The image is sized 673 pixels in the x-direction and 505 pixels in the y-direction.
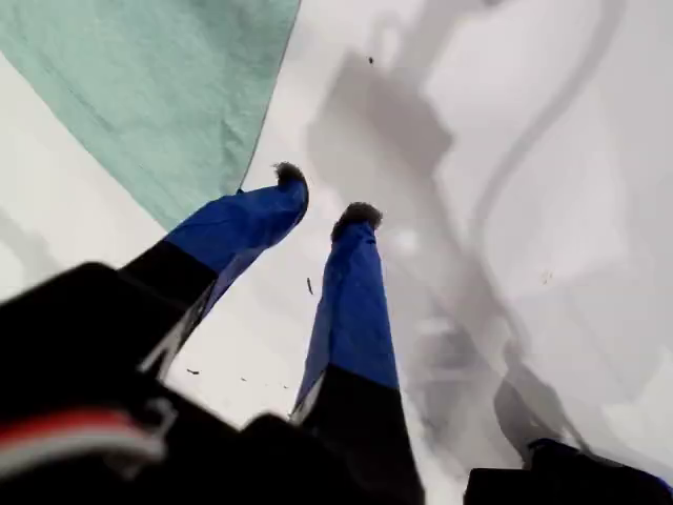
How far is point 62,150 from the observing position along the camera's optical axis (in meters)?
0.367

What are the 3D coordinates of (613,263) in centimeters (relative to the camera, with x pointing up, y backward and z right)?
(-0.5, -24.2, 13.1)

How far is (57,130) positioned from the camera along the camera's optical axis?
362 mm

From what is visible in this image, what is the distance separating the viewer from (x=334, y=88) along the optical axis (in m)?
0.268

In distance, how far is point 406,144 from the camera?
26.3 cm

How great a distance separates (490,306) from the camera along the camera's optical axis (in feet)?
0.903

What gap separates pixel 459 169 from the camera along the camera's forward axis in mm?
256

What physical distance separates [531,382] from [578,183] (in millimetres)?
112

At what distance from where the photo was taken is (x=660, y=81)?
8.26 inches

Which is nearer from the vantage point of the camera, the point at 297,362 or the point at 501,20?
the point at 501,20

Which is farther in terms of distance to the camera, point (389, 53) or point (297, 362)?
point (297, 362)

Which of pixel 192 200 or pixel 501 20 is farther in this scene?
pixel 192 200

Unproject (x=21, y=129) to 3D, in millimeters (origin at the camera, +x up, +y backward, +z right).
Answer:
(89, -375, -225)

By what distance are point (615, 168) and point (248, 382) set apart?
0.872 ft

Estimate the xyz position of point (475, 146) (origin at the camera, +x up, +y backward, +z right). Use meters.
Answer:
(0.051, -0.249, 0.068)

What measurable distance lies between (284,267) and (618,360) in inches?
7.47

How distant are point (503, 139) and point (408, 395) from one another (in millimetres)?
162

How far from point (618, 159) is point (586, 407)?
0.433 ft

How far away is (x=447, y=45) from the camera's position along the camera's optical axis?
0.780ft

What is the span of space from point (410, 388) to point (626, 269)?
13.7 centimetres

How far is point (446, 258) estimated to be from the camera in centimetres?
27.6
